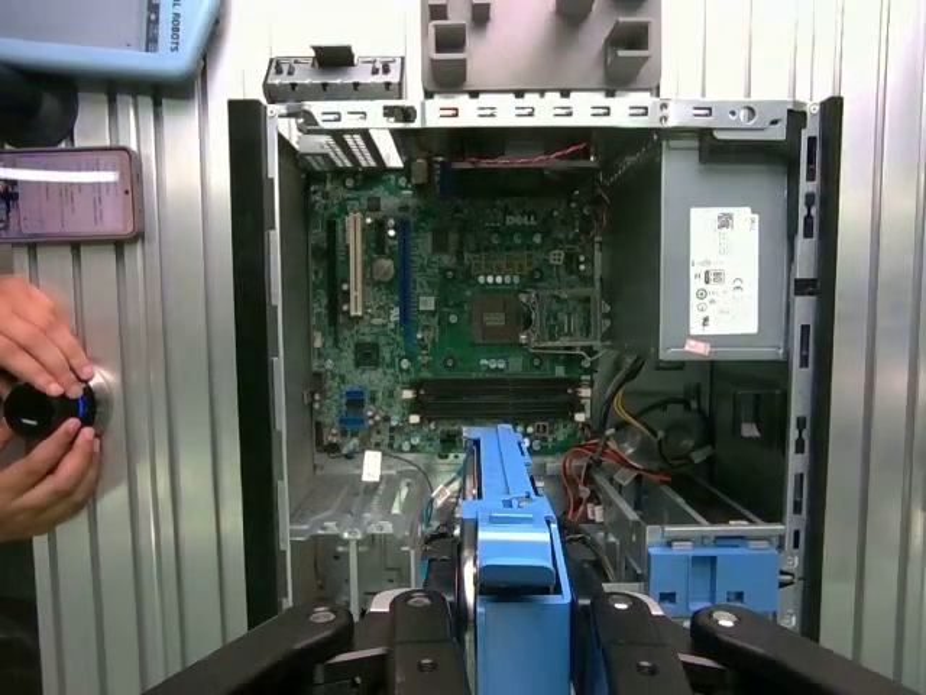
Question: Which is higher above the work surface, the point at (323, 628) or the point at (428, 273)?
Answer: The point at (323, 628).

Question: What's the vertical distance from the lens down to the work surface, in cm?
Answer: 51.2 centimetres.

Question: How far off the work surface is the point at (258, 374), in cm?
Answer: 17.2 centimetres.

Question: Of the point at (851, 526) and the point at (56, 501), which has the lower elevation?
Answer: The point at (851, 526).

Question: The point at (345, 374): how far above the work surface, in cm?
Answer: 1.8 centimetres.

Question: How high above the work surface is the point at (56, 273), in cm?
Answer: 0.0 centimetres.

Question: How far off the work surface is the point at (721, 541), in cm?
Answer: 16.4 centimetres.

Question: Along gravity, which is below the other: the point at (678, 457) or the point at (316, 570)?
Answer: The point at (678, 457).

